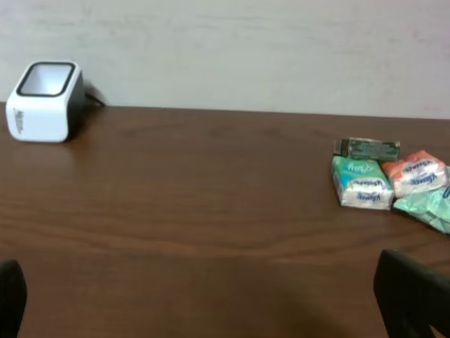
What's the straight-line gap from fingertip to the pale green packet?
About 0.364 meters.
